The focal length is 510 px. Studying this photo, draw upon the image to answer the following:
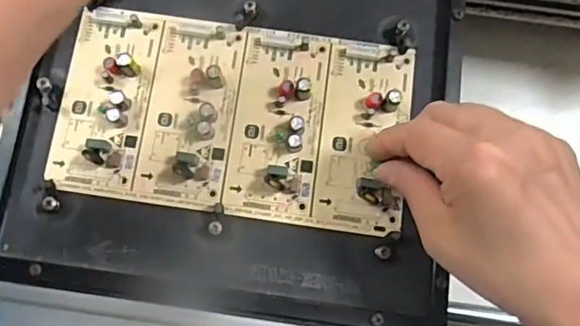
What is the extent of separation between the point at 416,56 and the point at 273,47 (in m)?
0.095

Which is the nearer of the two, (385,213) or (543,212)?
(543,212)

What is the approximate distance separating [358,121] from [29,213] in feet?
0.709

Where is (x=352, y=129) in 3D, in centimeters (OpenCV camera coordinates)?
(4.0, -2.2, 33.3)

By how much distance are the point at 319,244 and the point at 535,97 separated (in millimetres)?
270

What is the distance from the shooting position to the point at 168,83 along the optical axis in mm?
331

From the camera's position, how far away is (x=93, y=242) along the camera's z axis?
31.0 centimetres

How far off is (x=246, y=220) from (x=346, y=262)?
0.219ft

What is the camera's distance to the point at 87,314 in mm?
300

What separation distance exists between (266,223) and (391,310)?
0.090m

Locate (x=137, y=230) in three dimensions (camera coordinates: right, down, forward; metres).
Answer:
(-0.095, 0.042, 0.314)

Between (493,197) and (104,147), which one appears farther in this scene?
(104,147)

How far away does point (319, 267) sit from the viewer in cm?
31.9

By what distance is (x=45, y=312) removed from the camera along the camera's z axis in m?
0.297

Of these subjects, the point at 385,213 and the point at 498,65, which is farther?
the point at 498,65

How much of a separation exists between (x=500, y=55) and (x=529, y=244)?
285mm

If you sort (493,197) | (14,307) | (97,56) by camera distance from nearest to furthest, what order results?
(493,197)
(14,307)
(97,56)

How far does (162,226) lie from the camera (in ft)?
1.036

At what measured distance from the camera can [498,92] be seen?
0.476 metres

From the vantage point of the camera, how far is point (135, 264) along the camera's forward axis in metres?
0.310

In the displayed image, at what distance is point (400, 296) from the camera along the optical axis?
1.030ft

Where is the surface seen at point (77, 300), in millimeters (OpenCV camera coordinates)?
(-127, 82, 302)

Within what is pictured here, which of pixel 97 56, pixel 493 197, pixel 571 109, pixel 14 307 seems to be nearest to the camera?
pixel 493 197
